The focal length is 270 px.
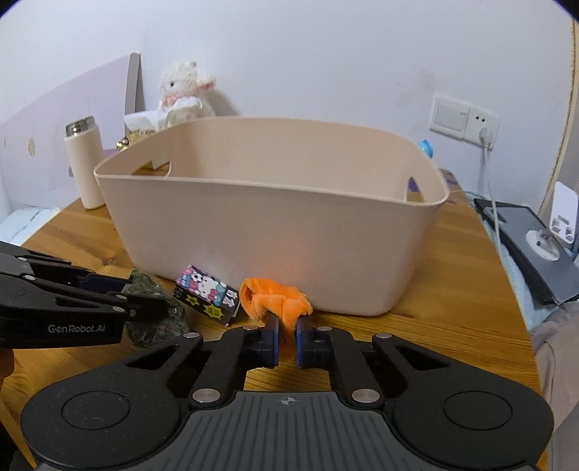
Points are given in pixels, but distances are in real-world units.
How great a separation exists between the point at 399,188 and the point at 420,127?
364 mm

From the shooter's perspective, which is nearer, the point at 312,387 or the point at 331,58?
the point at 312,387

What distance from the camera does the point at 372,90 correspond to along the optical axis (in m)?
0.503

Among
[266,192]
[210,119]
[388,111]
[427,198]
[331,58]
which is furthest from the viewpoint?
[388,111]

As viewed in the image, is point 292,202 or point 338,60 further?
point 338,60

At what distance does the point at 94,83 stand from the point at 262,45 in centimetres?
56.9

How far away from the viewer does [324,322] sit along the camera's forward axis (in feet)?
0.733

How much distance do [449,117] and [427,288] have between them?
1.539 ft

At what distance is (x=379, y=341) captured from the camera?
0.280 ft

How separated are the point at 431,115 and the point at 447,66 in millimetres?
132

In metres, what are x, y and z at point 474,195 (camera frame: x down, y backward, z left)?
(-0.153, -0.561, -0.479)

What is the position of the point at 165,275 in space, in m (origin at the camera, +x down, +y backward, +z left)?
(0.020, -0.242, 0.117)

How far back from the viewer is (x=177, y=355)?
7.4 cm

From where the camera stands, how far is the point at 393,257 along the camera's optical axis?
0.555 feet

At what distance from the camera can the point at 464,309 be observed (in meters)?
0.232

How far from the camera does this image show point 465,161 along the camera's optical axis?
52.8 cm

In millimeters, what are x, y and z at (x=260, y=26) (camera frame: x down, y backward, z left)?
(-532, -462, 63)

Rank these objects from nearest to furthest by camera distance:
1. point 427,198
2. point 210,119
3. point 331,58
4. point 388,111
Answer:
1. point 427,198
2. point 210,119
3. point 331,58
4. point 388,111

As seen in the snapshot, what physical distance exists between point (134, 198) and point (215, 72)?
1.875ft

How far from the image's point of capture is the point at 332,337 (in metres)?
0.092

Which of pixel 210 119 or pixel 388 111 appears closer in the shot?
pixel 210 119

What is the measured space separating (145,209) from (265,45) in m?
0.551

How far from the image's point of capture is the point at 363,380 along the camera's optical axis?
0.208 feet
